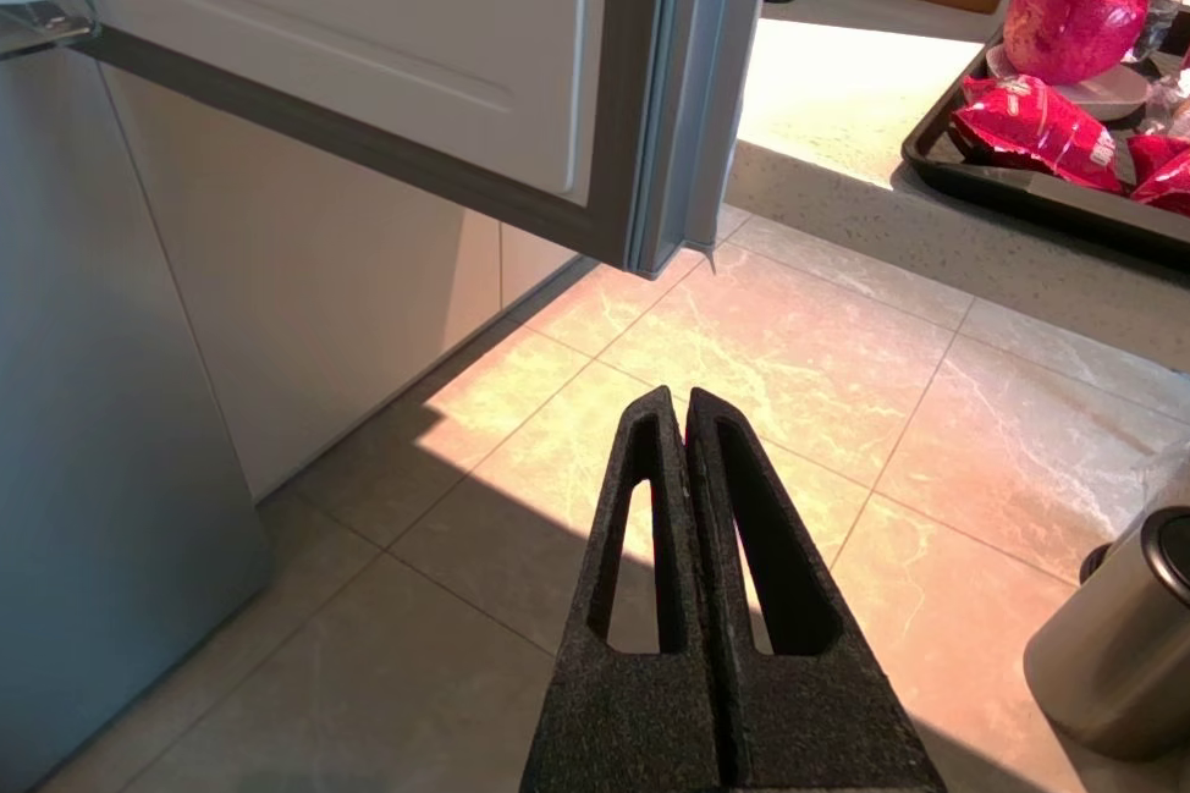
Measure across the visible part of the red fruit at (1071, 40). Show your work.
True size ~ 8.1 cm
Endpoints: (1003, 40), (1134, 40)
Size in pixels = 1134 - 1003 = 131 px
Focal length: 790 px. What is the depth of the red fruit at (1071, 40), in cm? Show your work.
Depth = focal length * true size / size in pixels = 790 * 8.1 / 131 = 48.8 cm
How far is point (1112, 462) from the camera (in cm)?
152.8
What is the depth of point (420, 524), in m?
1.276
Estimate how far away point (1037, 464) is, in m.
1.502
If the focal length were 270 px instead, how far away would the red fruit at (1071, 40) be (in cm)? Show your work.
Depth = focal length * true size / size in pixels = 270 * 8.1 / 131 = 16.7 cm
